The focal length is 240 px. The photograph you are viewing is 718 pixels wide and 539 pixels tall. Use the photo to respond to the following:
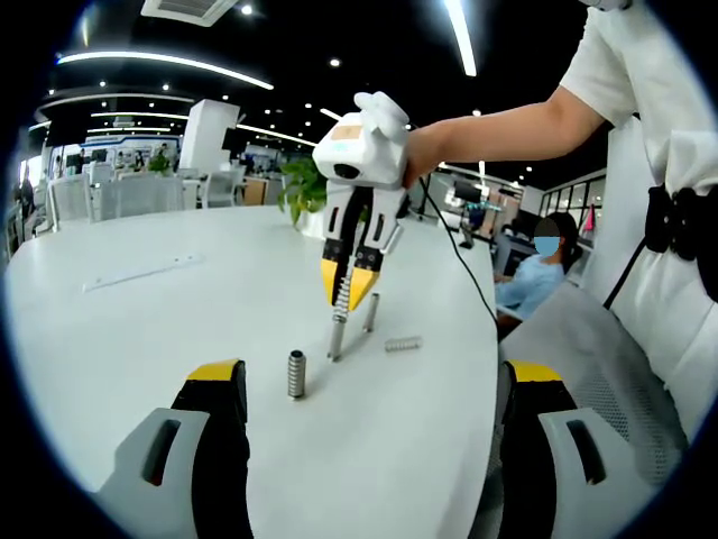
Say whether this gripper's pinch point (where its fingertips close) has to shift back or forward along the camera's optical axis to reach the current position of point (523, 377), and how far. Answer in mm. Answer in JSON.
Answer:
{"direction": "back", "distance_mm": 41}

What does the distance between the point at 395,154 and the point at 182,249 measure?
0.533 m

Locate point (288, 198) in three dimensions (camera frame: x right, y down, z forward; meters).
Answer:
(-0.272, -0.221, 0.765)

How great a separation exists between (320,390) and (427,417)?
0.115m

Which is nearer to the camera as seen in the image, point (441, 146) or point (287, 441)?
point (287, 441)

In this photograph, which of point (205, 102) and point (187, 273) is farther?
point (205, 102)

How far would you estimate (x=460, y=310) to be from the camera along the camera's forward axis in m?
0.465

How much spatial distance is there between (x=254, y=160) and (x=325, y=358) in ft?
21.526

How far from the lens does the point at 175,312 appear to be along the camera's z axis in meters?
0.248

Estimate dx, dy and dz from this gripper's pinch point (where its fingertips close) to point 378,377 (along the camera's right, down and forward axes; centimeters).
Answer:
(0.9, 7.4, 13.4)

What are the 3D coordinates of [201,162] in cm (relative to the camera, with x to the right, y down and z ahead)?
(-385.3, -231.6, 413.2)

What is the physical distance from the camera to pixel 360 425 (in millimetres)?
182

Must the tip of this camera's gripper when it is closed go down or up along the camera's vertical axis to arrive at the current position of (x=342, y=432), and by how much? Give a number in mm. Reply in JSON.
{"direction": "down", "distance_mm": 93}

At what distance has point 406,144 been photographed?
0.183 metres

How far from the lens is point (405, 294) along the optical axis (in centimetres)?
48.6

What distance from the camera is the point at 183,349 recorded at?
0.198 metres

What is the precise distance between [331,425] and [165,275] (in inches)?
15.35

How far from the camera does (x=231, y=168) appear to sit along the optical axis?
2.657 meters

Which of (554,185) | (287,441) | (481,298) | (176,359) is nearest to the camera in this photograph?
(287,441)

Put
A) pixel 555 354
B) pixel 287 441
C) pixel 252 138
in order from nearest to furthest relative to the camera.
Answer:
pixel 287 441 → pixel 555 354 → pixel 252 138

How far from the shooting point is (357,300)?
9.00 inches

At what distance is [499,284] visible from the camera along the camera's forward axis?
111.5cm

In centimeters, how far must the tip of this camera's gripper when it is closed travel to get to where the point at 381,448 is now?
11.3

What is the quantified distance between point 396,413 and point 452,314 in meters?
0.276

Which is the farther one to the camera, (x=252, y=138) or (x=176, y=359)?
(x=252, y=138)

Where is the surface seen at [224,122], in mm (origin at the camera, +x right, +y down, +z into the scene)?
(-3472, -3385, 4250)

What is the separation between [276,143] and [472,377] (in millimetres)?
6841
